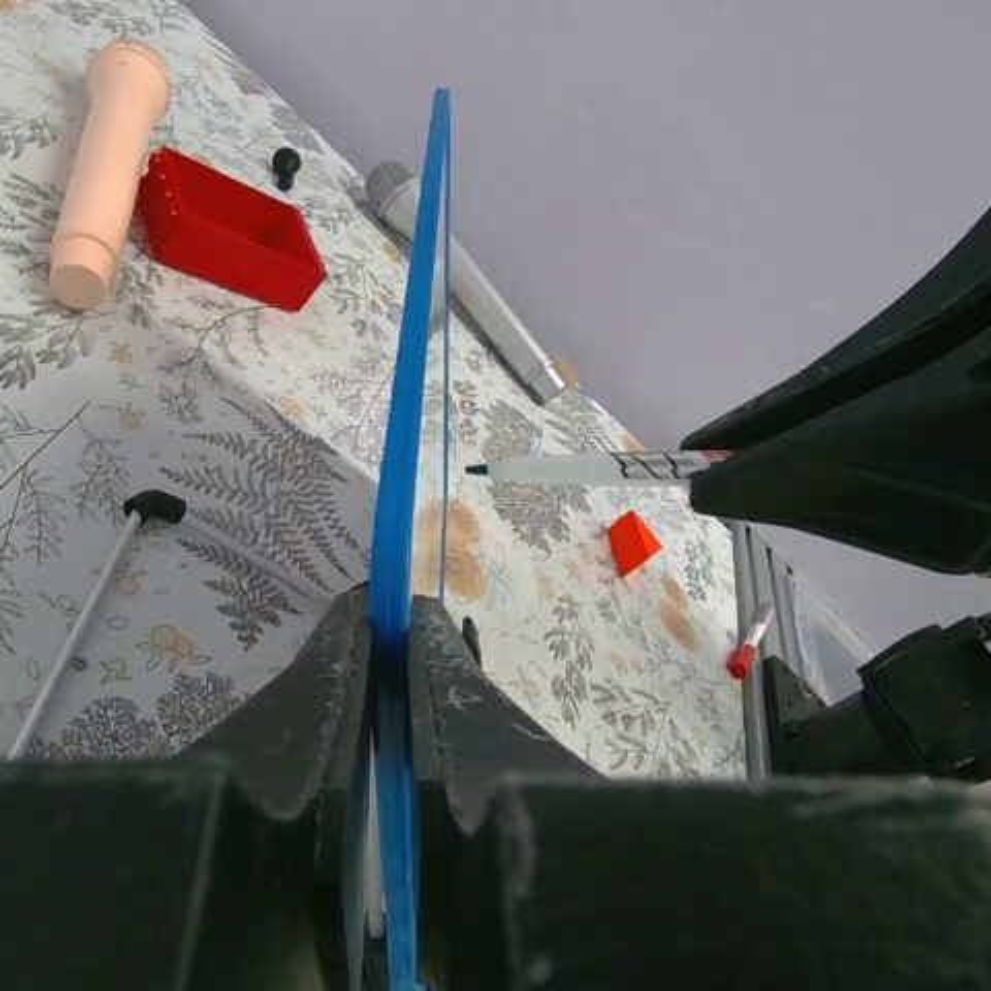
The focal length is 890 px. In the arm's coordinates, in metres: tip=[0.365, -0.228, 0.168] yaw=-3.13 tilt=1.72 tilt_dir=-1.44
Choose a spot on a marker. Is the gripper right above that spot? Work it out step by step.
Marker: pixel (618, 465)
Where the gripper would land: (25, 954)
Offset right in the image ≈ 0.077 m
Offset up in the image ≈ 0.100 m
Image right, in the arm's axes = (cos(yaw), sin(yaw)) = (cos(-3.13), sin(-3.13)) = (-1.000, -0.012)
Image up, in the arm's axes = (-sin(yaw), cos(yaw)) = (0.012, -1.000)
Move = offset right × image right + offset up × image up = 0.077 × (-1.000, -0.012) + 0.100 × (0.012, -1.000) = (-0.076, -0.101) m
Target = tip + move = (0.365, -0.228) + (-0.076, -0.101) = (0.289, -0.329) m
Distance to move = √((-0.076)² + (-0.101)²) = 0.126 m
Lined up (within 0.02 m)? 0.126 ≥ 0.02, so no
